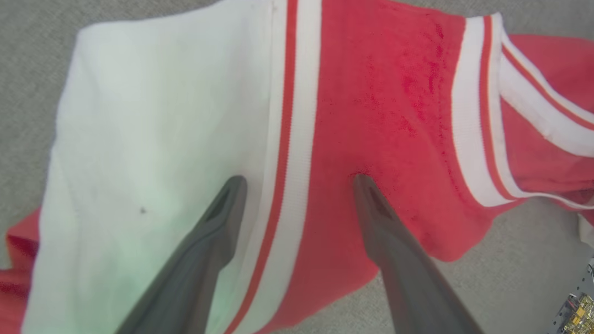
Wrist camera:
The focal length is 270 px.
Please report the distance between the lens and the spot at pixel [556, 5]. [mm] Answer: 160 millimetres
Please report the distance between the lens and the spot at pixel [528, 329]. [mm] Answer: 180 millimetres
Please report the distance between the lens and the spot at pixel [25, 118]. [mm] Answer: 123 millimetres
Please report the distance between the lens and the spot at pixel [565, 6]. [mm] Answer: 162 millimetres
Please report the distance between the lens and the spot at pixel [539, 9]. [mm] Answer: 158 millimetres
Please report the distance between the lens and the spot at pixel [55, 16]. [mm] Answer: 124 millimetres
